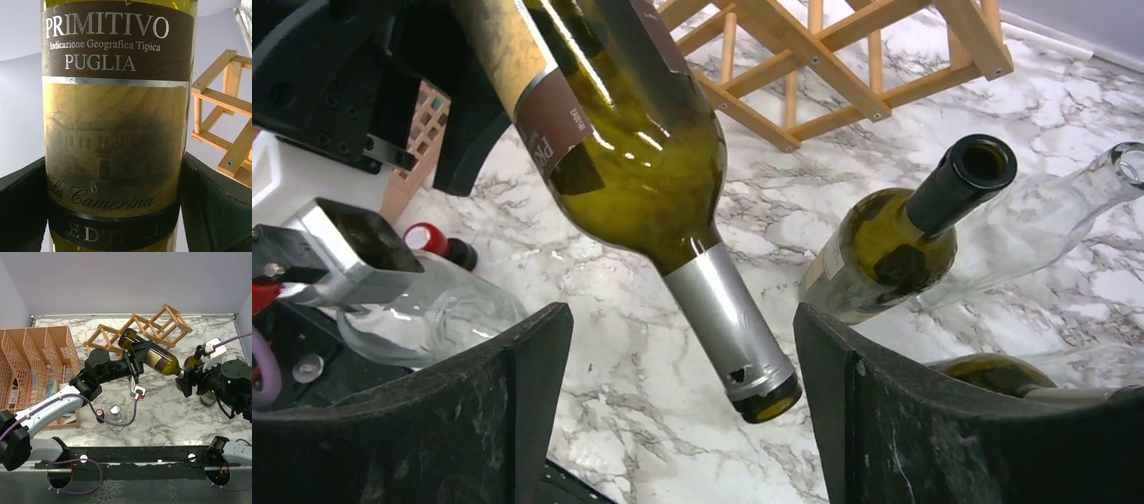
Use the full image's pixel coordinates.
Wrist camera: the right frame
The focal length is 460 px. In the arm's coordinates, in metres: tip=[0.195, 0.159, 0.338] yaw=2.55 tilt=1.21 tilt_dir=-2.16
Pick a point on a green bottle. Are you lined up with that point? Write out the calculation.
Green bottle: at (882, 241)
Where the gripper would land if lowered vertically: (689, 329)
Gap right in the picture ≈ 0.115 m
Gap up in the picture ≈ 0.069 m
Picture right, in the arm's axes = (cos(yaw), sin(yaw)) = (cos(2.55), sin(2.55)) = (-0.830, 0.558)
Picture up, in the arm's axes = (-sin(yaw), cos(yaw)) = (-0.558, -0.830)
Move = gap right * picture right + gap up * picture up = 0.115 * (-0.830, 0.558) + 0.069 * (-0.558, -0.830) = (-0.134, 0.007) m
Goal = tip + move = (0.195, 0.159) + (-0.134, 0.007) = (0.061, 0.166) m
Length of the move = sqrt((-0.134)^2 + 0.007^2) = 0.134 m
Lined up (within 0.02 m)? 0.134 >= 0.02, so no
